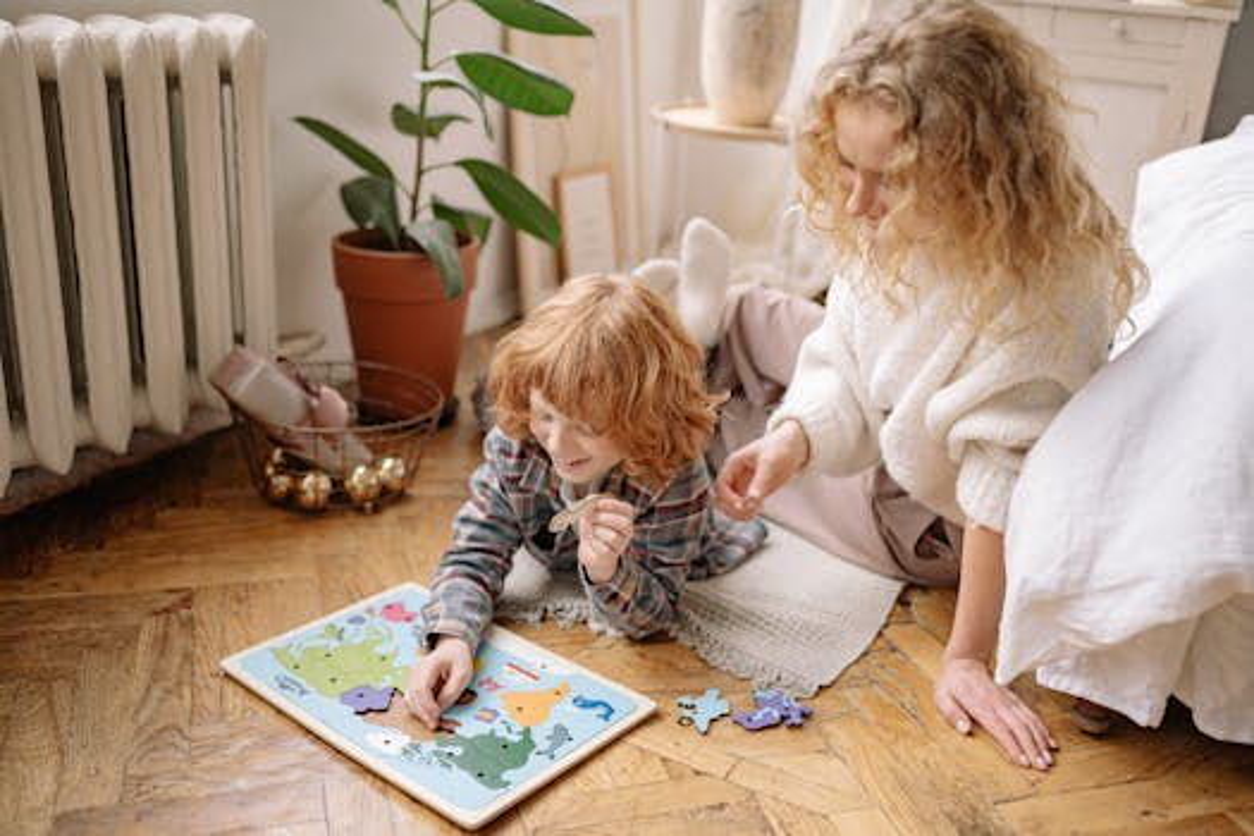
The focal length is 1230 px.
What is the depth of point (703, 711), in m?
1.311
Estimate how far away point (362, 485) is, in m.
1.705
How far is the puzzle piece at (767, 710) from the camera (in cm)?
131.2
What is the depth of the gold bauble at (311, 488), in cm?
168.1
